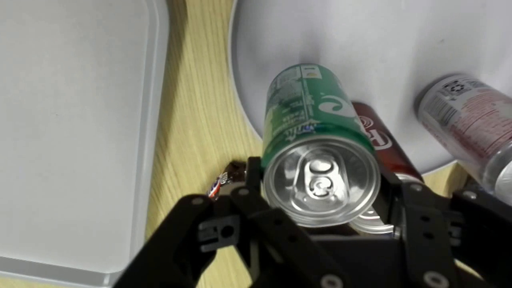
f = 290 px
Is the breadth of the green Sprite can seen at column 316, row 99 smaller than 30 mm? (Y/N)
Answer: N
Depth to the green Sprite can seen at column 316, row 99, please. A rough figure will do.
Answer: ~158 mm
